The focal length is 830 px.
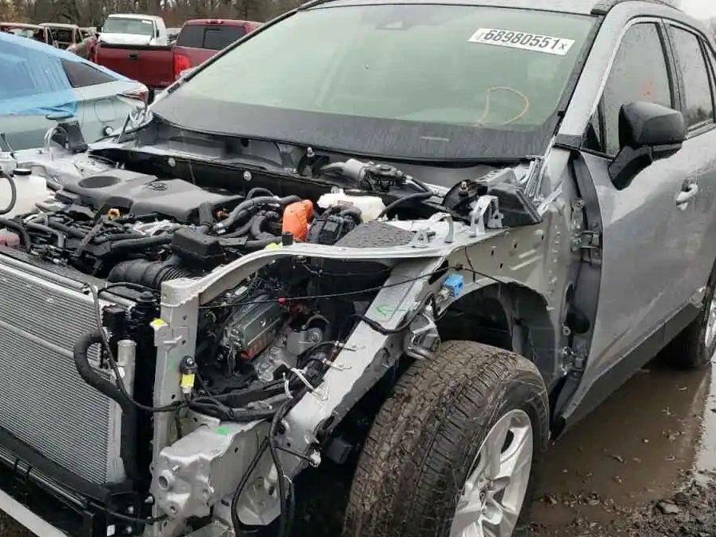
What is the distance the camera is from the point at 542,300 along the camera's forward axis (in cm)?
290

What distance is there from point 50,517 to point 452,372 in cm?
116

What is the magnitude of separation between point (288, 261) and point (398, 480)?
0.68 meters

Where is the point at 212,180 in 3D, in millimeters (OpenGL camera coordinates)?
(-575, 347, -3240)

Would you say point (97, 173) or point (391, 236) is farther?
point (97, 173)

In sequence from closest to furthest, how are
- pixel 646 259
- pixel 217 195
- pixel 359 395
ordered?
1. pixel 359 395
2. pixel 217 195
3. pixel 646 259

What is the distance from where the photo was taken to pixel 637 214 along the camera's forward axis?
3291 mm

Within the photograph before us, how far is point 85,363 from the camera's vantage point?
2.04 metres

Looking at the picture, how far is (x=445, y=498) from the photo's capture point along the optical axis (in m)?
2.21

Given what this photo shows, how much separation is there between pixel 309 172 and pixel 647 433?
234cm

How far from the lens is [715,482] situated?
382cm

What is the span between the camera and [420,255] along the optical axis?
2.23 metres

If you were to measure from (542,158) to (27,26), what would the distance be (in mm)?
24602

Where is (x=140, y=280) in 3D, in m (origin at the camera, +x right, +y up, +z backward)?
(-0.61, -0.03, -2.28)

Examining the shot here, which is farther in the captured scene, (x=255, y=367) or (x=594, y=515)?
(x=594, y=515)

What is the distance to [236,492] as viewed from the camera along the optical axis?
2.04m

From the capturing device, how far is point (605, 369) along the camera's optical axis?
134 inches

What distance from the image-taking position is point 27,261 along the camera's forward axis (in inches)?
92.9

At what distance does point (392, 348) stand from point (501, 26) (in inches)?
72.2

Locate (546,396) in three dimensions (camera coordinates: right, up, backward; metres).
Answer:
(0.60, -0.41, -2.68)

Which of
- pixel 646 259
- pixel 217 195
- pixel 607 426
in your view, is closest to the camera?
pixel 217 195

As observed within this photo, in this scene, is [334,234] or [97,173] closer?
[334,234]

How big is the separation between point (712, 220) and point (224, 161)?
250 centimetres
